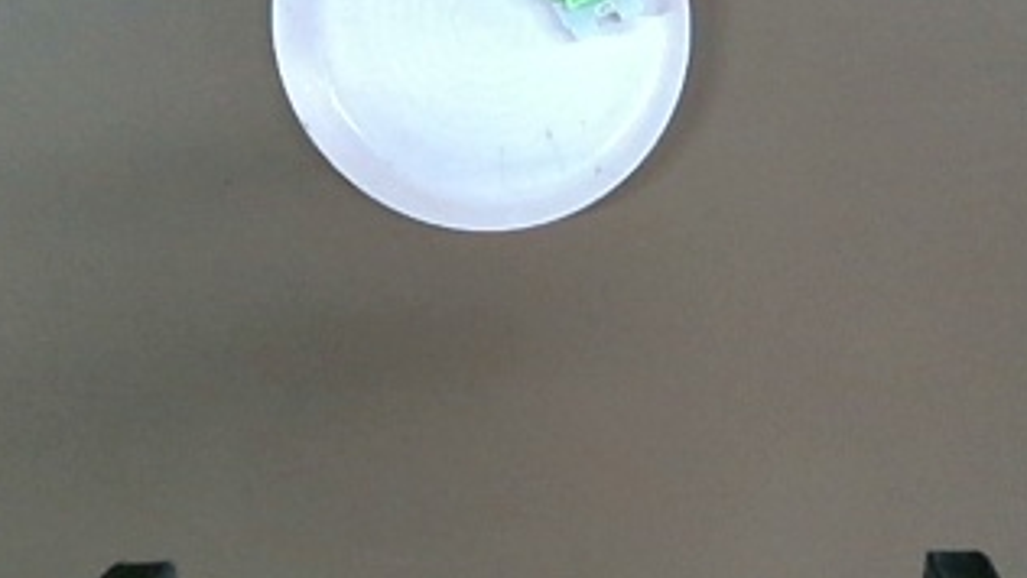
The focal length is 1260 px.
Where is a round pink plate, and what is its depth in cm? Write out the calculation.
Position in the image: (417, 76)
Edges: (271, 22), (690, 22)
Size in the image = 690 − 271 = 419 px
True size ≈ 18.6 cm
Distance from the camera = focal length × true size ÷ size in the image = 1260 × 18.6 ÷ 419 = 55.9 cm
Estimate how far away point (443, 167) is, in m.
0.579
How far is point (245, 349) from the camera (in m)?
0.606
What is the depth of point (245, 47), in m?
0.576
